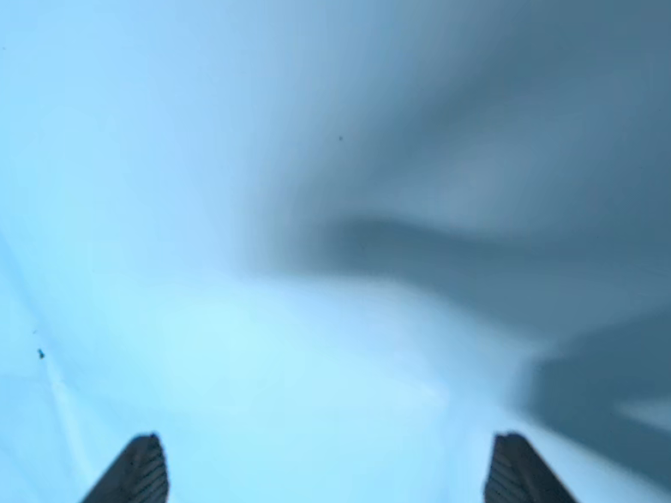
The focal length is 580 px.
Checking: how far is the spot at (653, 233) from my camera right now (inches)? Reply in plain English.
About 3.4 inches from the camera.
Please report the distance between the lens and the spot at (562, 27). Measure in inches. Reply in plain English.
Roughly 3.0 inches.
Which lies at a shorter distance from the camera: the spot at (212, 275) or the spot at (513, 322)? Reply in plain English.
It looks like the spot at (513, 322) is nearer.
